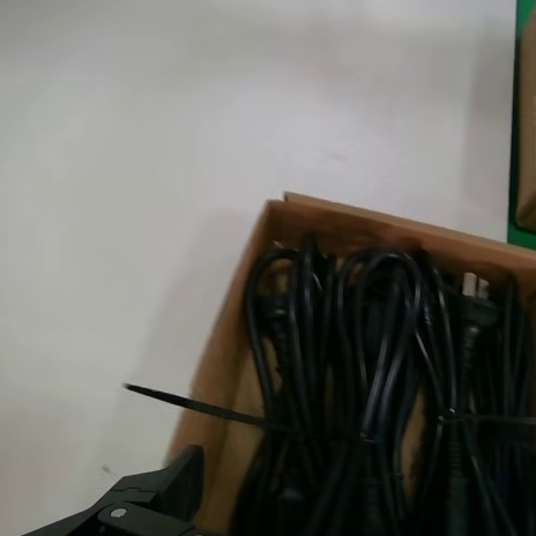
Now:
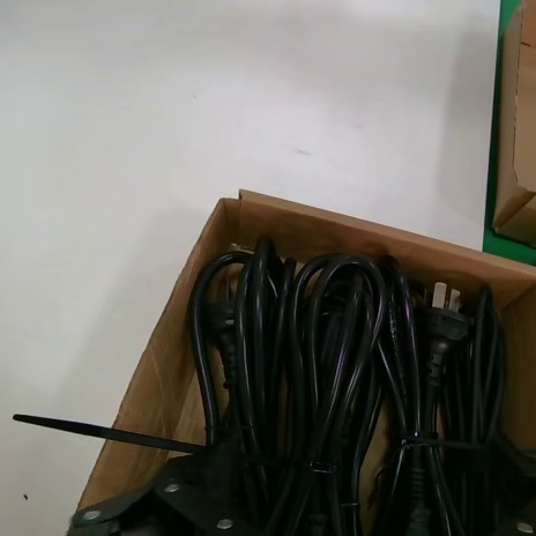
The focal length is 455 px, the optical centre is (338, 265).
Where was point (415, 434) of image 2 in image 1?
[451, 411]
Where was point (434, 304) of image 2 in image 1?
[465, 293]
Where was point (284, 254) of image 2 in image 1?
[325, 250]
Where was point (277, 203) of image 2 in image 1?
[320, 203]
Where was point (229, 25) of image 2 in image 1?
[261, 38]
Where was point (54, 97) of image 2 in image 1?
[107, 111]
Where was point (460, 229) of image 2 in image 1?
[483, 222]
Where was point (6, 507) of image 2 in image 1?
[89, 478]
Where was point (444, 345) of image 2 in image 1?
[475, 330]
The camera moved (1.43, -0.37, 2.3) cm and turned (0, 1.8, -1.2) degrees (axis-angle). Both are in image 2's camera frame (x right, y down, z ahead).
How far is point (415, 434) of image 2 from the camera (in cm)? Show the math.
In image 1: (451, 411)
Lens distortion: small
Corrected for the turn = (451, 411) rotated by (0, -1.8, 1.2) degrees = (433, 412)
Disparity in y = 412 - 434 = -22 px
Pixels from centre = 412 - 265 = 147 px
Depth = (focal length * move down - pixels from centre * move ahead) / disparity = (455 * (-0.37) - 147 * 2.3) / (-22) = (-168.35 - 338.1) / (-22) = -506.45 / (-22) = 23.0 cm
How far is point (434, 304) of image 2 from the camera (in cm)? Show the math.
In image 1: (465, 293)
Lens distortion: small
Corrected for the turn = (465, 293) rotated by (0, -1.8, 1.2) degrees = (449, 295)
Disparity in x = 449 - 434 = 15 px
Pixels from centre = 449 - 338 = 111 px
Depth = (focal length * move right - pixels from centre * move ahead) / disparity = (455 * 1.43 - 111 * 2.3) / 15 = (650.65 - 255.3) / 15 = 395.35 / 15 = 26.4 cm
